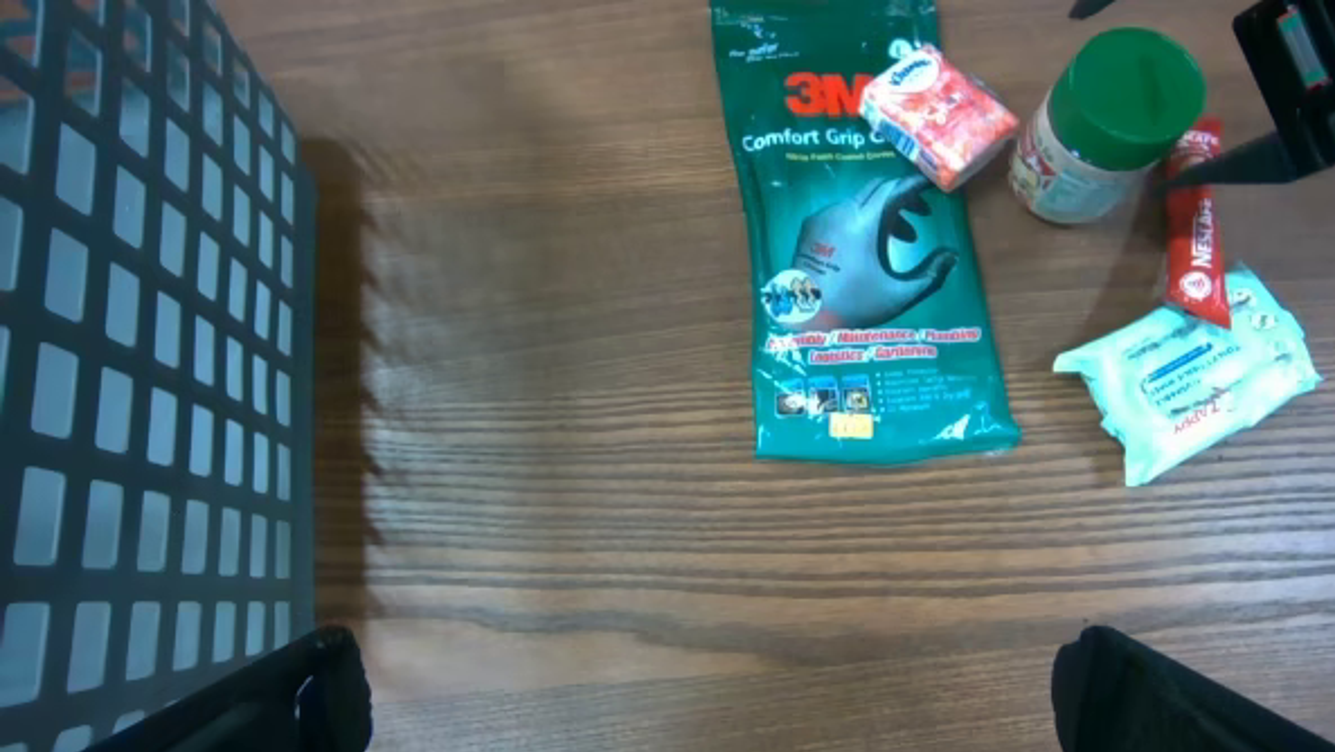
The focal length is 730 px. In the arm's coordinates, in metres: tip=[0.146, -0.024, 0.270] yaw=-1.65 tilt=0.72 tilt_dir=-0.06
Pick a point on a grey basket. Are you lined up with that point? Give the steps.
Grey basket: pixel (158, 192)
Spot straight below the gripper: (728, 621)
Gap right in the image ≈ -0.209 m
Gap up in the image ≈ 0.151 m
Image right, in the arm's axes = (cos(yaw), sin(yaw)) = (cos(-1.65), sin(-1.65)) = (-0.079, -0.997)
Image up, in the arm's axes = (-sin(yaw), cos(yaw)) = (0.997, -0.079)
Move = gap right × image right + gap up × image up = -0.209 × (-0.079, -0.997) + 0.151 × (0.997, -0.079) = (0.167, 0.196) m
Target = tip + move = (0.146, -0.024) + (0.167, 0.196) = (0.313, 0.172) m
Distance to move = √(0.167² + 0.196²) = 0.257 m
Lined up (within 0.02 m)? 0.257 ≥ 0.02, so no
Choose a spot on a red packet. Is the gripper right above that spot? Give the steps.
Red packet: pixel (1194, 237)
Spot straight below the gripper: (728, 621)
Gap right in the image ≈ 0.247 m
Gap up in the image ≈ 0.197 m
Image right, in the arm's axes = (cos(yaw), sin(yaw)) = (cos(-1.65), sin(-1.65)) = (-0.079, -0.997)
Image up, in the arm's axes = (-sin(yaw), cos(yaw)) = (0.997, -0.079)
Move = gap right × image right + gap up × image up = 0.247 × (-0.079, -0.997) + 0.197 × (0.997, -0.079) = (0.177, -0.262) m
Target = tip + move = (0.146, -0.024) + (0.177, -0.262) = (0.323, -0.286) m
Distance to move = √(0.177² + (-0.262)²) = 0.316 m
Lined up (within 0.02 m)? 0.316 ≥ 0.02, so no
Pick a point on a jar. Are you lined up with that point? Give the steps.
Jar: pixel (1122, 104)
Spot straight below the gripper: (728, 621)
Gap right in the image ≈ 0.188 m
Gap up in the image ≈ 0.239 m
Image right, in the arm's axes = (cos(yaw), sin(yaw)) = (cos(-1.65), sin(-1.65)) = (-0.079, -0.997)
Image up, in the arm's axes = (-sin(yaw), cos(yaw)) = (0.997, -0.079)
Move = gap right × image right + gap up × image up = 0.188 × (-0.079, -0.997) + 0.239 × (0.997, -0.079) = (0.223, -0.206) m
Target = tip + move = (0.146, -0.024) + (0.223, -0.206) = (0.369, -0.230) m
Distance to move = √(0.223² + (-0.206)²) = 0.304 m
Lined up (within 0.02 m)? 0.304 ≥ 0.02, so no
